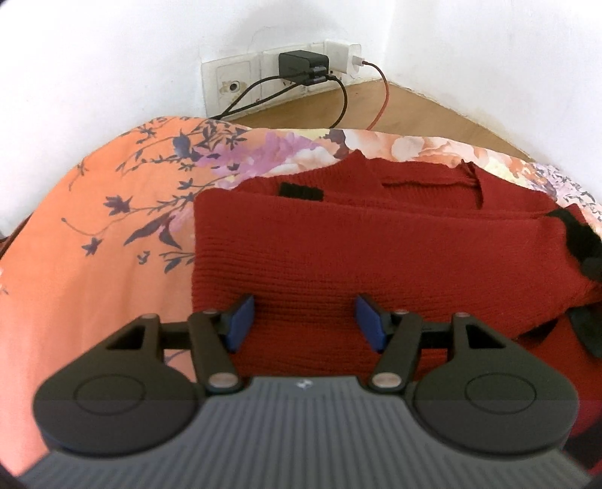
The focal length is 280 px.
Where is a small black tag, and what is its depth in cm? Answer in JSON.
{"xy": [287, 189], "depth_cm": 23.0}
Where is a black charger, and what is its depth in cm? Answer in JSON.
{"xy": [300, 67], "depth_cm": 32.7}
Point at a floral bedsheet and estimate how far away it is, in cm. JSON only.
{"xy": [103, 253], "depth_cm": 19.6}
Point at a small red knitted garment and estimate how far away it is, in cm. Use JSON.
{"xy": [435, 242], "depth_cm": 17.6}
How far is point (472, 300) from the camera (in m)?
0.15
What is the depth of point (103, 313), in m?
0.16
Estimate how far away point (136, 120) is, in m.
0.27
